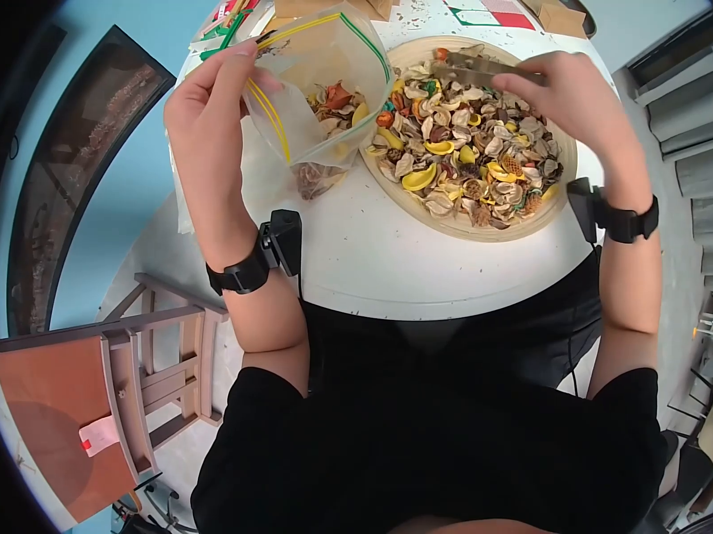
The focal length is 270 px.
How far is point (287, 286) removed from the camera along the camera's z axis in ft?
0.98

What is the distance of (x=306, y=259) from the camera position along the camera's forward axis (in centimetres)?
33.2

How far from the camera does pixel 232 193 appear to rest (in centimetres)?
17.7

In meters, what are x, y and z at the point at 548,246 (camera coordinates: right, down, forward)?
(0.262, -0.029, 0.308)

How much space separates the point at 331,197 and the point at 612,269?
335 millimetres

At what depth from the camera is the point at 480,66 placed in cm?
25.4

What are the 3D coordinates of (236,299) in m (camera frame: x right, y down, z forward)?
(-0.129, 0.034, 0.272)

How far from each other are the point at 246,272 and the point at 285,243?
0.04 meters

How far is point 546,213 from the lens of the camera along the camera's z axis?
26.4 cm

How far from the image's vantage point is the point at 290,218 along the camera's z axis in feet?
0.77

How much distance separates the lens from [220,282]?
0.22 metres

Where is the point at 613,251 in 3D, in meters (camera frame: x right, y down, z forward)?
(0.256, -0.017, 0.184)

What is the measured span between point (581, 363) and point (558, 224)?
282 mm

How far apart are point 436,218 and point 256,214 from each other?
0.22 m

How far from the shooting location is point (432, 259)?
32.0 centimetres

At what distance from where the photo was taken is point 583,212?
7.96 inches
